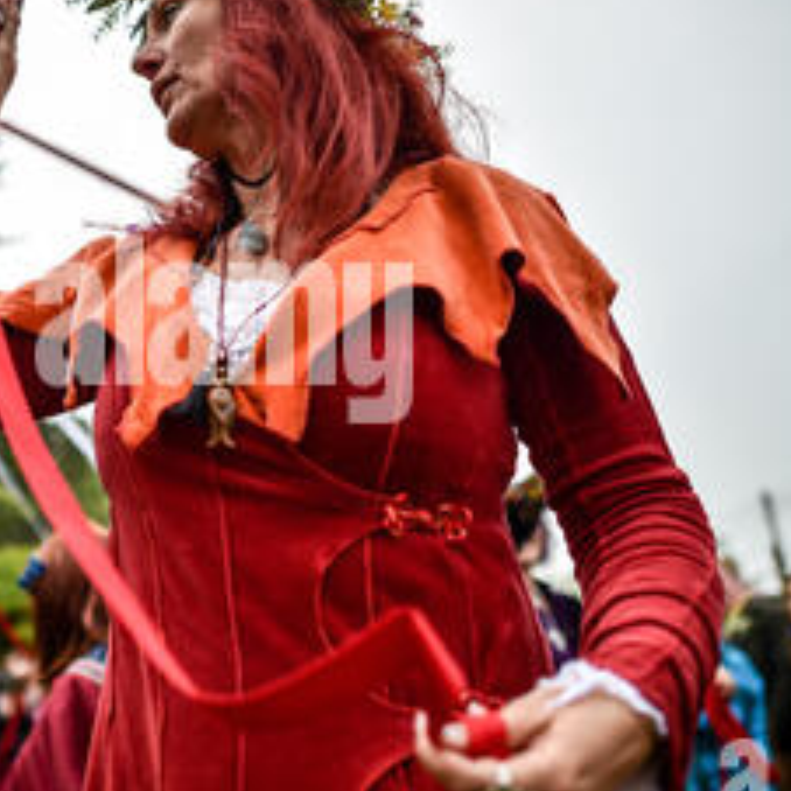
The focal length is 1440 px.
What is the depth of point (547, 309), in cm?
111.2
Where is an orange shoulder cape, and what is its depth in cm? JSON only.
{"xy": [334, 292], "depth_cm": 106.9}
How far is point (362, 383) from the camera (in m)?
1.05
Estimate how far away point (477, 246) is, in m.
1.11
